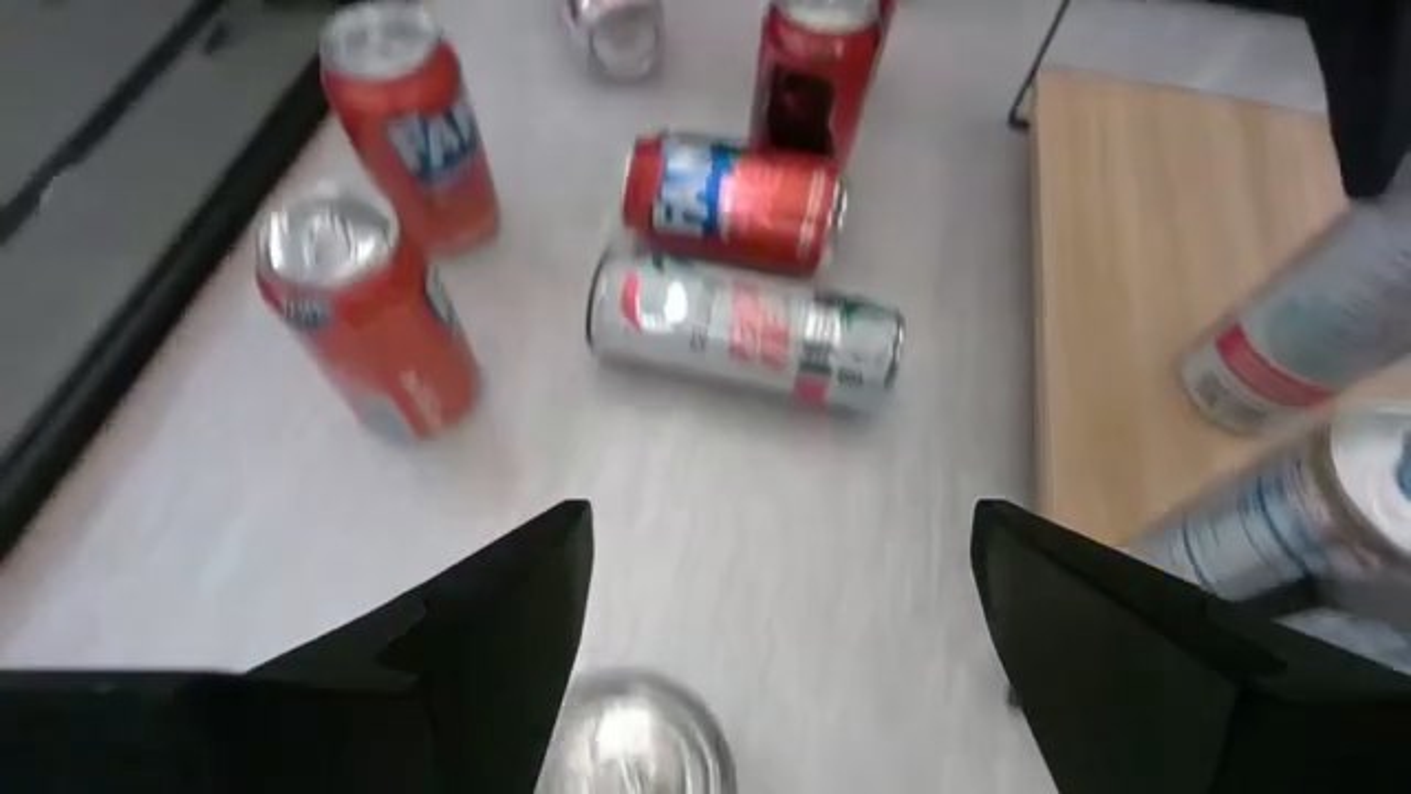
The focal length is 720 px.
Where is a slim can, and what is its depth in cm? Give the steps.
Pixel: (389, 62)
Edge pixels: (357, 153), (468, 98)
Size in the image = √((468 - 357)² + (153 - 98)²) = 124 px
Real size ≈ 6.2 cm
Depth = focal length · real size / size in the image = 720 · 6.2 / 124 = 36.0 cm
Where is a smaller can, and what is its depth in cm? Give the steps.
Pixel: (733, 206)
Edge pixels: (624, 184), (841, 222)
Size in the image = √((841 - 624)² + (222 - 184)²) = 220 px
Real size ≈ 12.1 cm
Depth = focal length · real size / size in the image = 720 · 12.1 / 220 = 39.6 cm
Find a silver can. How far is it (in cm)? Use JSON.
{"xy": [640, 739], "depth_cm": 19.4}
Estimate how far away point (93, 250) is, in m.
1.454
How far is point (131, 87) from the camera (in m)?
1.691
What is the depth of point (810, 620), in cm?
33.9
